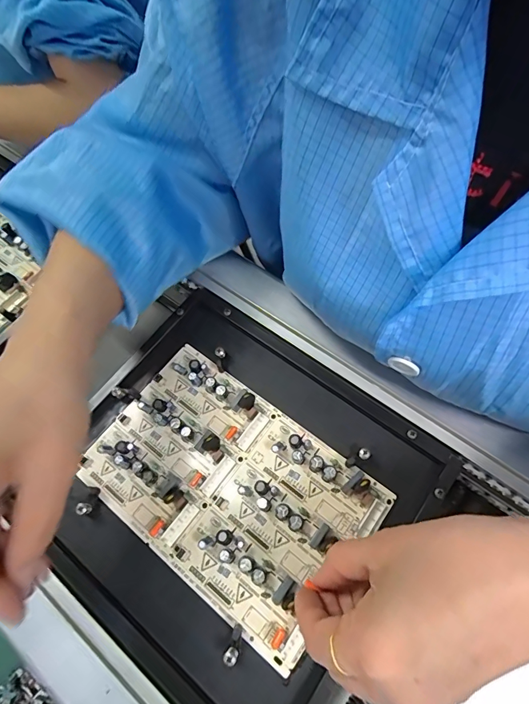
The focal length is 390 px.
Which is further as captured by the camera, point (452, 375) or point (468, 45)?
point (452, 375)

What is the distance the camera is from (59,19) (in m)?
0.351

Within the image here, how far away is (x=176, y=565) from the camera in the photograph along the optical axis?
0.278 metres

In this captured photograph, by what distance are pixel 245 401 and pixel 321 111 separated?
0.202 meters

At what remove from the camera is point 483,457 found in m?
0.295

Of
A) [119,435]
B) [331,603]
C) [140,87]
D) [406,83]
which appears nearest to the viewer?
[406,83]

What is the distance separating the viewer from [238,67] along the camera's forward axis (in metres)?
0.228

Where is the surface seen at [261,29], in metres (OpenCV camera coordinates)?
(-0.002, -0.176, 0.214)

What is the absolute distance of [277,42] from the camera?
216 millimetres

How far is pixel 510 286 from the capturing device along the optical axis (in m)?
0.174

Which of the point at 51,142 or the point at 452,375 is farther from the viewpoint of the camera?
the point at 51,142

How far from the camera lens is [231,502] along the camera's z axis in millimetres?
293

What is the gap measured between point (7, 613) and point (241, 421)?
18.2 centimetres

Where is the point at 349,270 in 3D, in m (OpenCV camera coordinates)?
(0.051, -0.050, 0.238)

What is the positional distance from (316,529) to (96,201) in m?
0.269

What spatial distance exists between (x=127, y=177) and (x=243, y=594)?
0.959 feet

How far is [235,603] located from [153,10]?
1.281 feet

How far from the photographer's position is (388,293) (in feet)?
0.740

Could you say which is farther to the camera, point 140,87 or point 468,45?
point 140,87

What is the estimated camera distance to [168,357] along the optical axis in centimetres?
34.5

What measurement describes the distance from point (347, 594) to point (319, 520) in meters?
0.057

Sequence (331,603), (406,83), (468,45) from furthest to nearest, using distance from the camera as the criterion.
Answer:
1. (331,603)
2. (406,83)
3. (468,45)

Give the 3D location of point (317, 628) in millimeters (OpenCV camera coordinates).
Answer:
(26, 136, 194)
